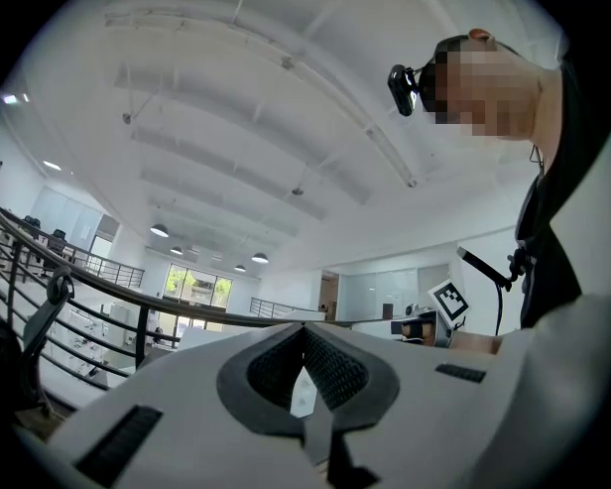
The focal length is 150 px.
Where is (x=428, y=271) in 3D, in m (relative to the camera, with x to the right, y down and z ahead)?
(3.587, 0.772, 3.606)

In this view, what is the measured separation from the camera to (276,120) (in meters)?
2.072

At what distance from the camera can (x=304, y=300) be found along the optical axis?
4871mm

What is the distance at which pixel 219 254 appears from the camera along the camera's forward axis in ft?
20.993

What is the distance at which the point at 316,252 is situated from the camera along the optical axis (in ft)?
14.078

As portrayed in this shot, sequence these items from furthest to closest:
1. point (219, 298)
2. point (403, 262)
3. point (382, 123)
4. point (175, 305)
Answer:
point (219, 298) → point (403, 262) → point (382, 123) → point (175, 305)

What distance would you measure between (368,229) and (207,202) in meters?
4.597

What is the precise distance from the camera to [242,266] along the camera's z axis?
6.590m

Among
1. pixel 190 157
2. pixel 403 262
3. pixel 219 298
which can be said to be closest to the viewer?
pixel 190 157

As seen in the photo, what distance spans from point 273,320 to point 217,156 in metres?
3.597

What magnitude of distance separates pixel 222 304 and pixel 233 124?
22.689 ft

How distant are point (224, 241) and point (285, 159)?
4.986 metres

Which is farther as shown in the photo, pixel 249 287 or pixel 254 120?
pixel 249 287

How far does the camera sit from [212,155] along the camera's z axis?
9.215 feet

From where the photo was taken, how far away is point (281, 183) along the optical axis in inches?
140.95

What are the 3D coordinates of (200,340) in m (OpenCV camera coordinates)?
(-0.371, 0.342, 0.411)

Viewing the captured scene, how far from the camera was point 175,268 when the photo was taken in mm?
5418

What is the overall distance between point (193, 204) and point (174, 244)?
8.763ft

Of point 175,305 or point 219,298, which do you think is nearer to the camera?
point 175,305

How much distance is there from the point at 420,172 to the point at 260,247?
614.1 cm

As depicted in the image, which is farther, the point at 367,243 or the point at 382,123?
the point at 367,243

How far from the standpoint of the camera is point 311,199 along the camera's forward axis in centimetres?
401.7

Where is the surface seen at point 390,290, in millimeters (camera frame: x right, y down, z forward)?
(2674, 1437, 4253)
